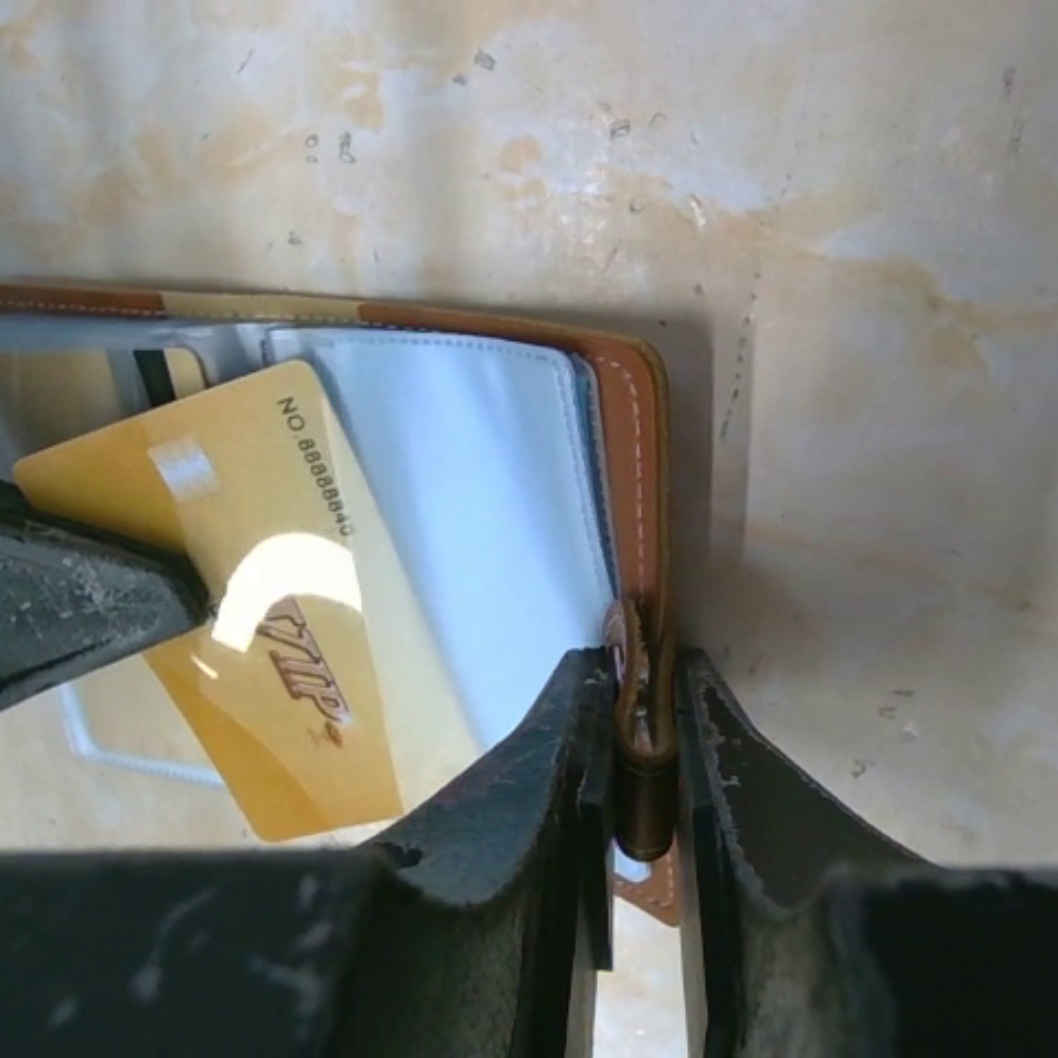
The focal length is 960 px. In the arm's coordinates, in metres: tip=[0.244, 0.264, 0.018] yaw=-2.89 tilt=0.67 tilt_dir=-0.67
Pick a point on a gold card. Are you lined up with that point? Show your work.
Gold card: at (309, 688)
Spot straight below the gripper: (661, 651)
Gap right in the picture ≈ -0.066 m
Gap up in the picture ≈ -0.017 m
Picture right, in the arm's axes = (cos(yaw), sin(yaw)) = (cos(-2.89), sin(-2.89)) = (-0.969, -0.249)
Picture up, in the arm's axes = (-sin(yaw), cos(yaw)) = (0.249, -0.969)
Move = gap right * picture right + gap up * picture up = -0.066 * (-0.969, -0.249) + (-0.017) * (0.249, -0.969) = (0.060, 0.033) m
New position = tip + move = (0.244, 0.264) + (0.060, 0.033) = (0.304, 0.297) m
Distance to move = sqrt(0.060^2 + 0.033^2) = 0.068 m
Lined up (within 0.02 m)? 0.068 >= 0.02, so no
